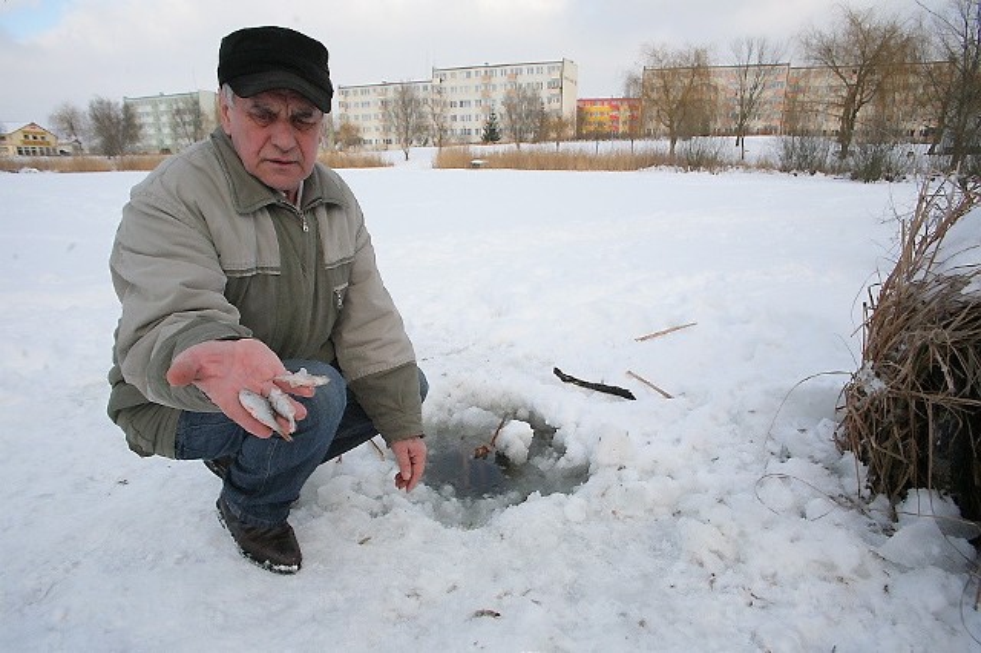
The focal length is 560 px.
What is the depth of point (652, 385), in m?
2.904
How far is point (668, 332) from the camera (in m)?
3.465
